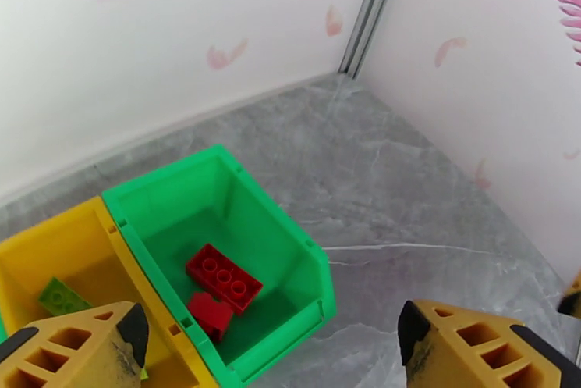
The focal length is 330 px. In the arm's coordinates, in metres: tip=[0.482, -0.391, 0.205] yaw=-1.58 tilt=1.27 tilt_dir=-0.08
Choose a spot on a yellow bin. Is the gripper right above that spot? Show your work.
Yellow bin: pixel (77, 247)
Spot straight below the gripper: (233, 373)
Offset right in the image: about -0.142 m
Offset up in the image: about 0.086 m
Image right, in the arm's axes = (cos(yaw), sin(yaw)) = (cos(-1.58), sin(-1.58)) = (-0.009, -1.000)
Image up, in the arm's axes = (-sin(yaw), cos(yaw)) = (1.000, -0.009)
Move = offset right * image right + offset up * image up = -0.142 * (-0.009, -1.000) + 0.086 * (1.000, -0.009) = (0.087, 0.141) m
Goal = tip + move = (0.482, -0.391) + (0.087, 0.141) = (0.569, -0.250) m
Length of the move = sqrt(0.087^2 + 0.141^2) = 0.166 m
Lined up (within 0.02 m)? 0.166 >= 0.02, so no
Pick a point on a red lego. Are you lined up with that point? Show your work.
Red lego: pixel (210, 268)
Spot straight below the gripper: (233, 373)
Offset right in the image: about -0.022 m
Offset up in the image: about 0.099 m
Image right, in the arm's axes = (cos(yaw), sin(yaw)) = (cos(-1.58), sin(-1.58)) = (-0.009, -1.000)
Image up, in the arm's axes = (-sin(yaw), cos(yaw)) = (1.000, -0.009)
Move = offset right * image right + offset up * image up = -0.022 * (-0.009, -1.000) + 0.099 * (1.000, -0.009) = (0.099, 0.021) m
Goal = tip + move = (0.482, -0.391) + (0.099, 0.021) = (0.581, -0.370) m
Length of the move = sqrt(0.099^2 + 0.021^2) = 0.101 m
Lined up (within 0.02 m)? 0.101 >= 0.02, so no
